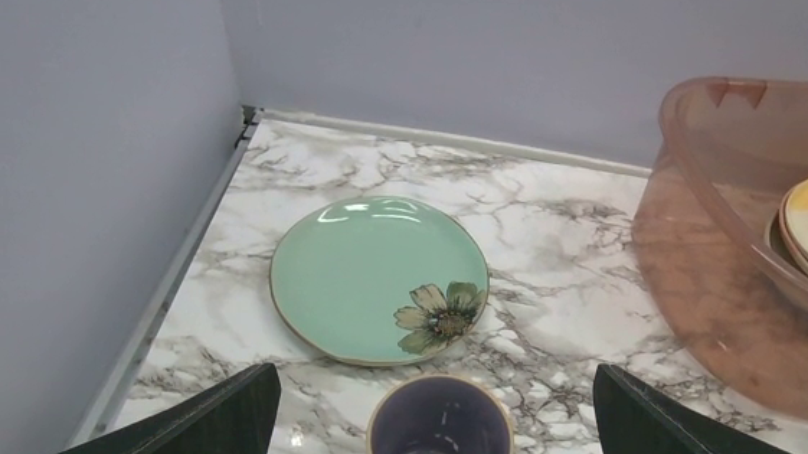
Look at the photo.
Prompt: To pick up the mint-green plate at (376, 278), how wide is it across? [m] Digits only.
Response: 0.196

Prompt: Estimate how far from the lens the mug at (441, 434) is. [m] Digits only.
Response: 0.385

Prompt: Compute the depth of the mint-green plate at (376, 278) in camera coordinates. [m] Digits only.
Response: 0.530

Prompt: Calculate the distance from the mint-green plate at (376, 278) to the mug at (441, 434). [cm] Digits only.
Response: 19.5

